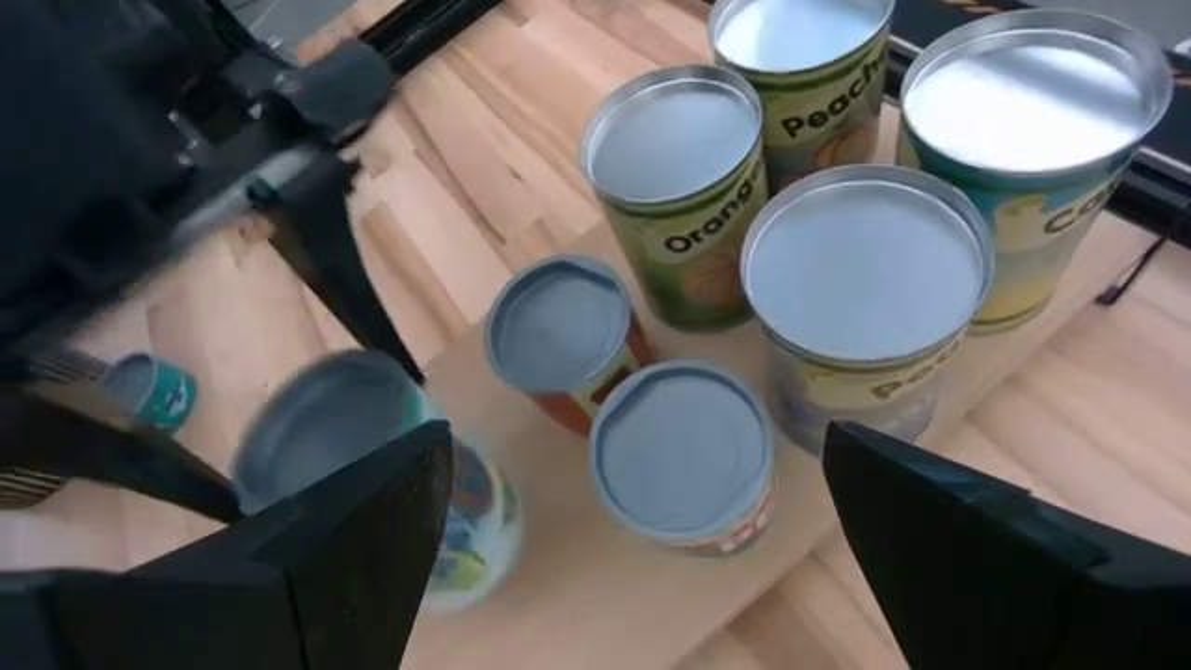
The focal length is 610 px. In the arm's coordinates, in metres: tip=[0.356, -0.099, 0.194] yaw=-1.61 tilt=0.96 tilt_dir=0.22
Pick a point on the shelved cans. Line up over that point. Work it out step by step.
Shelved cans: at (866, 280)
Spot straight below the gripper: (752, 586)
Gap right in the image ≈ 0.053 m
Gap up in the image ≈ 0.066 m
Image right, in the arm's axes = (cos(yaw), sin(yaw)) = (cos(-1.61), sin(-1.61)) = (-0.039, -0.999)
Image up, in the arm's axes = (-sin(yaw), cos(yaw)) = (0.999, -0.039)
Move = gap right × image right + gap up × image up = 0.053 × (-0.039, -0.999) + 0.066 × (0.999, -0.039) = (0.064, -0.056) m
Goal = tip + move = (0.356, -0.099) + (0.064, -0.056) = (0.420, -0.155) m
Distance to move = √(0.064² + (-0.056)²) = 0.085 m
Lined up to begin with (within 0.02 m)? 0.085 ≥ 0.02, so no
